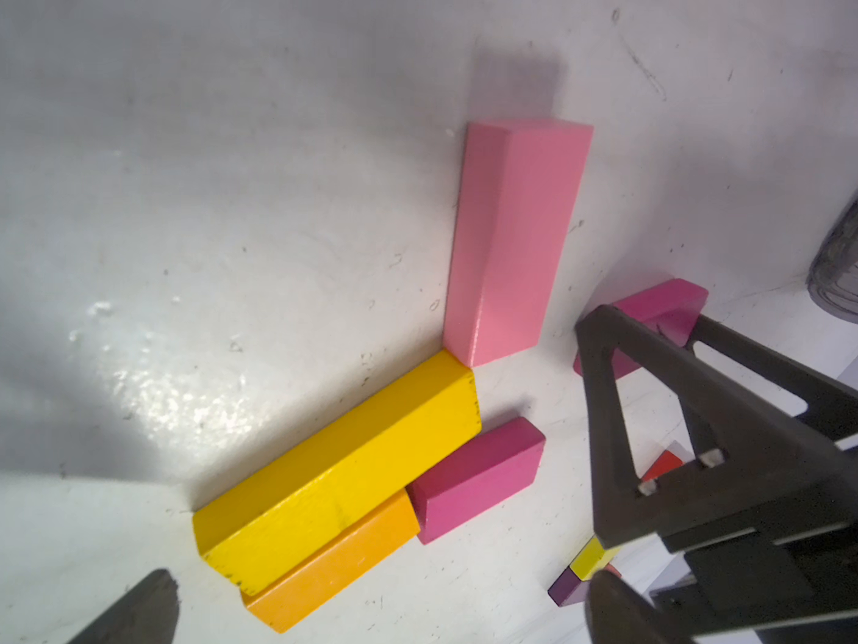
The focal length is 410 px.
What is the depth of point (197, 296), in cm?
8.7
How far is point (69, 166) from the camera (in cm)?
6.7
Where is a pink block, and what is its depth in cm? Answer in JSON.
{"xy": [527, 155], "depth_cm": 9.4}
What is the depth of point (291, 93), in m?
0.077
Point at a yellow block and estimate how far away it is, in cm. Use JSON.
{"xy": [275, 519], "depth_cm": 11.3}
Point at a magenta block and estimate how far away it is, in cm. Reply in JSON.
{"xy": [670, 306], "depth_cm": 17.3}
